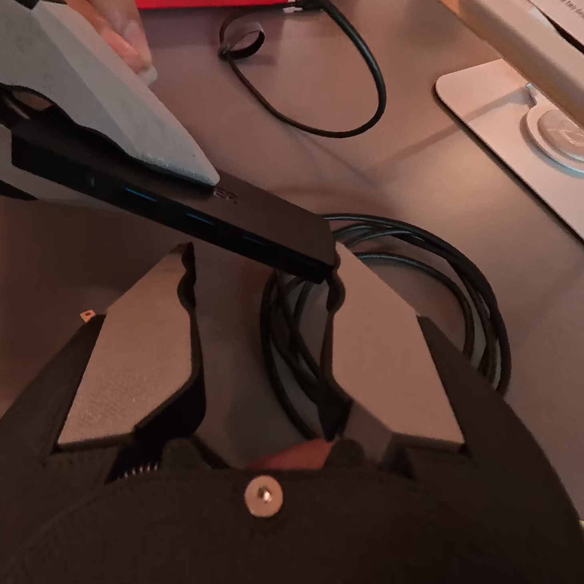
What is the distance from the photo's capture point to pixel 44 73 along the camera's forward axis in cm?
8.4

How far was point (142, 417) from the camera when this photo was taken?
0.209ft

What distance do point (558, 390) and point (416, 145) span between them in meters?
0.201

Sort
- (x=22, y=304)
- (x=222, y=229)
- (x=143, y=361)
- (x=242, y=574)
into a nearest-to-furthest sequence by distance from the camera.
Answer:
(x=242, y=574) < (x=143, y=361) < (x=222, y=229) < (x=22, y=304)

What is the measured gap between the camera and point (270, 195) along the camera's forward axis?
0.128 metres

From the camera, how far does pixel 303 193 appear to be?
22.9 centimetres

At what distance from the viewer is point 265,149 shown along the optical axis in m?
0.236

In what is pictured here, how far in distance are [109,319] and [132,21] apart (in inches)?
4.33

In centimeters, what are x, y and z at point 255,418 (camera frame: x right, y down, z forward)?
(-1.9, 6.3, 16.6)

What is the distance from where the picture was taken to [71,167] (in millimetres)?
88

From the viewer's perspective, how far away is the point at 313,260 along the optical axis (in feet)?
0.377

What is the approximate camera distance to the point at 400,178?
10.13 inches

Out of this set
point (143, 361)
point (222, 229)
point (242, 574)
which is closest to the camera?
point (242, 574)

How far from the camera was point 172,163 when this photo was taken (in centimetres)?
10.1

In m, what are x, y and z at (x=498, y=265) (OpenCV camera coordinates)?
(0.146, -0.020, 0.244)

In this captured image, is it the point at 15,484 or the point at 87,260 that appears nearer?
the point at 15,484

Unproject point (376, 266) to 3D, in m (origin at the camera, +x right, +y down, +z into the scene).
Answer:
(0.055, -0.018, 0.219)

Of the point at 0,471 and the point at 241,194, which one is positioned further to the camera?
the point at 241,194

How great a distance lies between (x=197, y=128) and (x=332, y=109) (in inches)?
4.64

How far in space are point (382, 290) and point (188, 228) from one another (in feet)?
0.217

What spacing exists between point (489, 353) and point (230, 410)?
0.147m

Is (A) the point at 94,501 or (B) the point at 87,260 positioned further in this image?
(B) the point at 87,260

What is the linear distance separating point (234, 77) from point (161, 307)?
0.251 m
